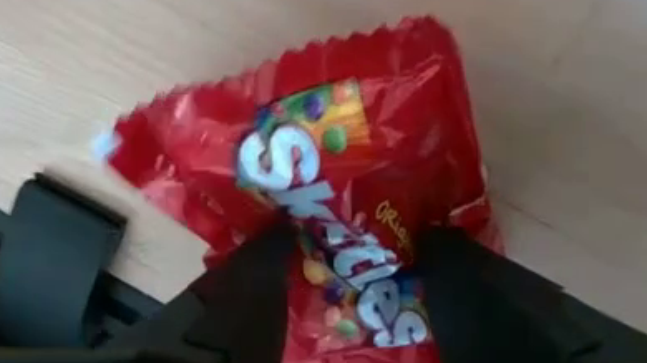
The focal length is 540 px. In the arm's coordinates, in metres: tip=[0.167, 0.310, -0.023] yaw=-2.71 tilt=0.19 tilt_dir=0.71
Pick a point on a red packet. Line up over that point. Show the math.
Red packet: pixel (330, 135)
Going straight down, the gripper lands at: (359, 236)
Gap right in the image ≈ -0.005 m
Gap up in the image ≈ 0.025 m
Image right, in the arm's axes = (cos(yaw), sin(yaw)) = (cos(-2.71), sin(-2.71)) = (-0.908, -0.418)
Image up, in the arm's axes = (-sin(yaw), cos(yaw)) = (0.418, -0.908)
Move = gap right * image right + gap up * image up = -0.005 * (-0.908, -0.418) + 0.025 * (0.418, -0.908) = (0.015, -0.021) m
Goal = tip + move = (0.167, 0.310) + (0.015, -0.021) = (0.182, 0.289) m
Length of the move = sqrt(0.015^2 + (-0.021)^2) = 0.026 m
Already lined up (within 0.02 m)? 0.026 >= 0.02, so no
